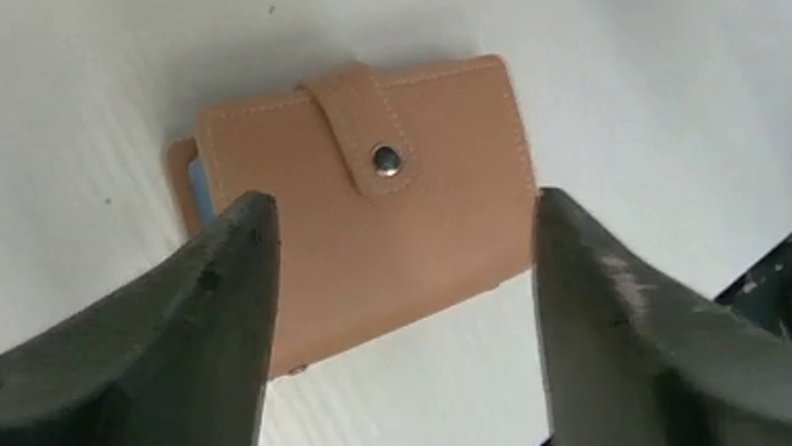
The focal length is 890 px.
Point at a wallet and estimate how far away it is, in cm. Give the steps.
Location: (384, 153)
Opposite edges: (323, 78), (400, 326)
Size in pixels = sqrt((400 - 323)^2 + (326 - 78)^2) = 260 px
Actual size: about 7.8 cm
Depth = focal length * actual size / size in pixels = 890 * 7.8 / 260 = 26.7 cm
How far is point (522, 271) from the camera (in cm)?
29.1
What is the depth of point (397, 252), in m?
0.265
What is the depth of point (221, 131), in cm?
24.3
